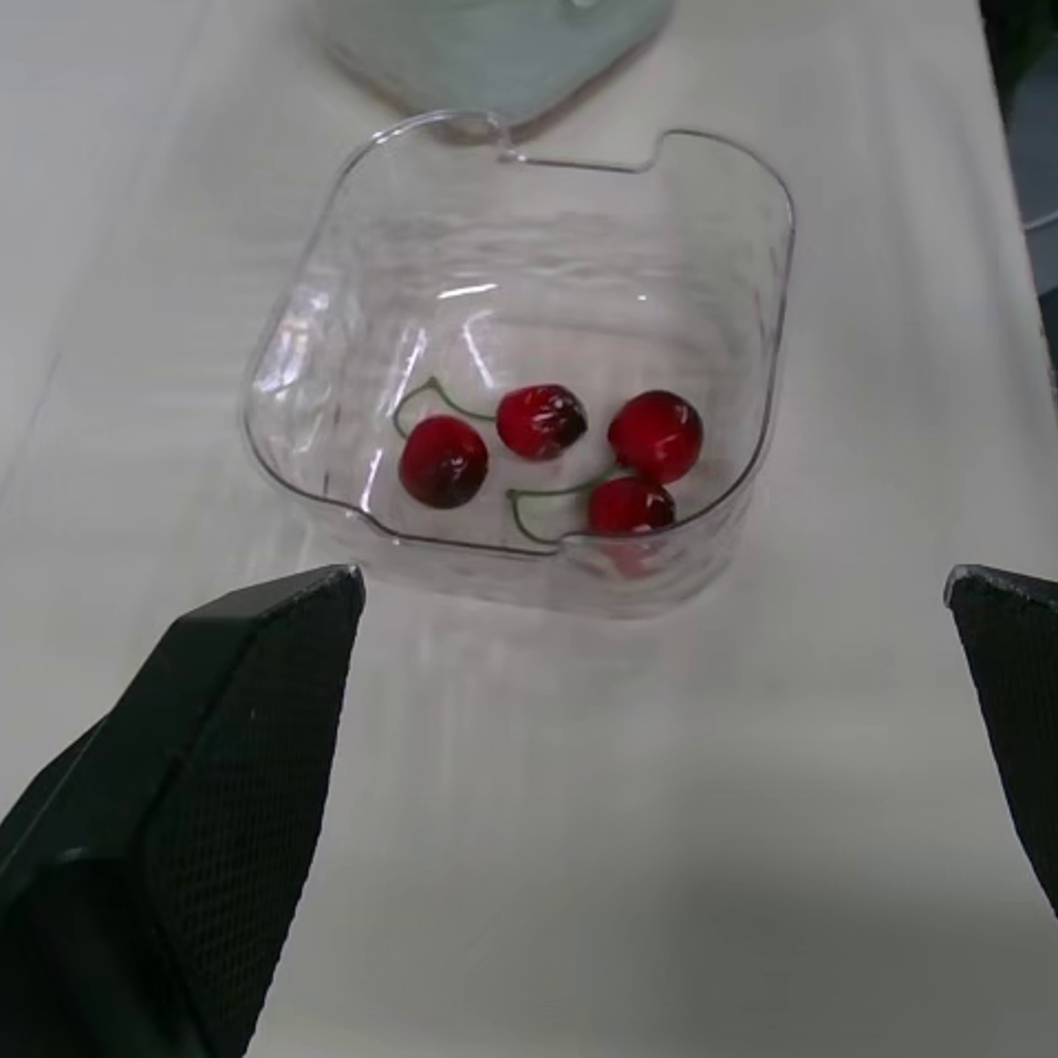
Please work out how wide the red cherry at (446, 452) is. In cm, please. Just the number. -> 2.9
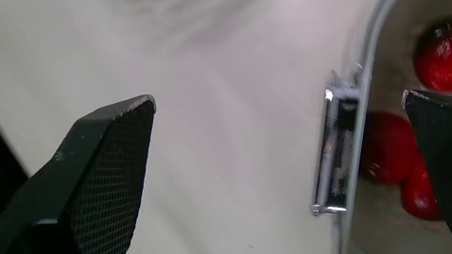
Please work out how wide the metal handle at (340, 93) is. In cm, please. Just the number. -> 1.1
